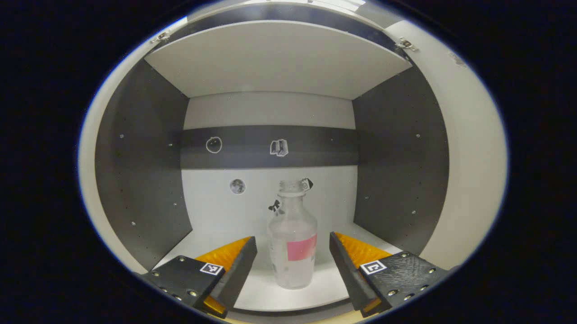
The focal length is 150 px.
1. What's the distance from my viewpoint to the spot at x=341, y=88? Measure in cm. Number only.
33.2
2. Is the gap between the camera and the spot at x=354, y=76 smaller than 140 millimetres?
no
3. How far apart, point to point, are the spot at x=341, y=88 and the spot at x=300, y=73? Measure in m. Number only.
0.132
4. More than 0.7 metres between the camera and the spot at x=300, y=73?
no
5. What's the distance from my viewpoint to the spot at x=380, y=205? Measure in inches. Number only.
11.4
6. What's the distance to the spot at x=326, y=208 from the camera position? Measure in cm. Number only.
37.5
